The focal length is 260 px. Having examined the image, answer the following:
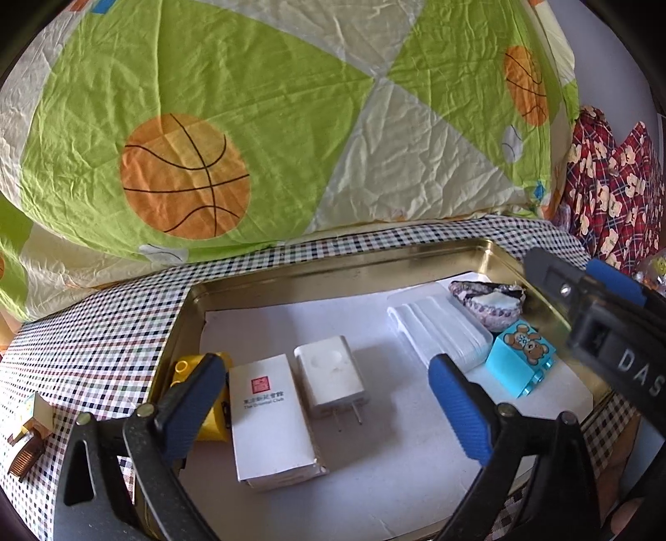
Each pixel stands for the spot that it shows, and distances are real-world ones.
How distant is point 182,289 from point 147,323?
6.5 centimetres

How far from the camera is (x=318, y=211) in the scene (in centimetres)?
29.7

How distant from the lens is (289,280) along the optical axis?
21.3 centimetres

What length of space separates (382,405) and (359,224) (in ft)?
0.799

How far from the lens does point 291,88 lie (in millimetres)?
208

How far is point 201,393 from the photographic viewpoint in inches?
3.35

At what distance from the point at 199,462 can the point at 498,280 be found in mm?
290

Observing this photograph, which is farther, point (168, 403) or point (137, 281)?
point (137, 281)

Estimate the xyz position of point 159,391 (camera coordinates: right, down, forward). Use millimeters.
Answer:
(-98, 63, 117)

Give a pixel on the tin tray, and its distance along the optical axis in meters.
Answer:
[333, 273], 0.216 meters

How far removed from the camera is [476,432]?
6.3cm

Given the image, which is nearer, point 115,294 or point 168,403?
point 168,403

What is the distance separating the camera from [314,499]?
0.100m

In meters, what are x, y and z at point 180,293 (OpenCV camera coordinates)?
(-0.176, 0.011, 0.275)

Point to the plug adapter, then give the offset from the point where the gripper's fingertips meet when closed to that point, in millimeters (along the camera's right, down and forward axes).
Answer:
(331, 377), offset (4, 21, 15)

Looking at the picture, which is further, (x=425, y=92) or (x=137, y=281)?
(x=137, y=281)

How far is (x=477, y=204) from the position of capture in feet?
1.116

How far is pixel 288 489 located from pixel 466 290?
0.185 meters

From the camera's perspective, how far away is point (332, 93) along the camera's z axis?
0.220 metres
